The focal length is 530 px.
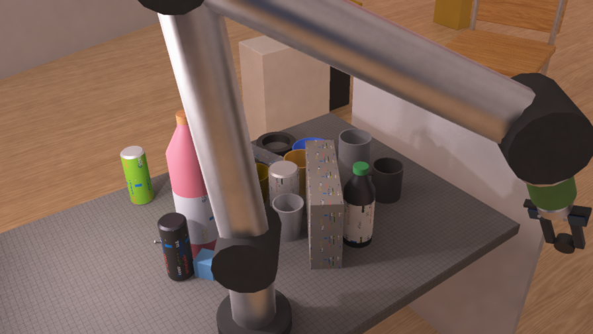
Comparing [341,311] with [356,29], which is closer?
[356,29]

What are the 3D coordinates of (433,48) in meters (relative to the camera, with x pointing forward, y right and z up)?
(0.610, 0.157, 0.136)

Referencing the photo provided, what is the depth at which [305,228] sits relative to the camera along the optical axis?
1159mm

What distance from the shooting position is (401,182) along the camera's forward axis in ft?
3.982

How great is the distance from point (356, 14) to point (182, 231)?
54.9cm

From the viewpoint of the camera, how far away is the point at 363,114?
64.36 inches

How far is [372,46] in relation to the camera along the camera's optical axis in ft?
1.951

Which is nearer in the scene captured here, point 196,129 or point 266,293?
point 196,129

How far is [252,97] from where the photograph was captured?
96.86 inches

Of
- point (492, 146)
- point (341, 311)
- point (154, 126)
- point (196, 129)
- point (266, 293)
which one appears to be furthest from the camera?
point (154, 126)

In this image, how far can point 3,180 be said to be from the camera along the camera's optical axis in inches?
96.52

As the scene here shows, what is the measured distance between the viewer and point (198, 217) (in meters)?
1.024

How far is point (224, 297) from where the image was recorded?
0.997 metres

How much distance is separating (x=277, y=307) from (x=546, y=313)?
1.210m

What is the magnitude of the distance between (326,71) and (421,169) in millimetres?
1271

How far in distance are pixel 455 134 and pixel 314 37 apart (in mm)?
853

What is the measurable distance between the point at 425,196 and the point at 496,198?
20.3cm

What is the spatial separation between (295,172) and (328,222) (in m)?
0.175

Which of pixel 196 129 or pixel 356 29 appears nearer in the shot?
pixel 356 29

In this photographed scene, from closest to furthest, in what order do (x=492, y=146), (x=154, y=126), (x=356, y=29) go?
1. (x=356, y=29)
2. (x=492, y=146)
3. (x=154, y=126)

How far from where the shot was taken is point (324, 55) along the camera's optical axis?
0.611 meters

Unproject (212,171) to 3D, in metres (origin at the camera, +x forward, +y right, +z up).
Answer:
(0.720, -0.113, -0.007)

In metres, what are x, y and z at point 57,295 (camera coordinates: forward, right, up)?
(1.009, -0.452, -0.243)
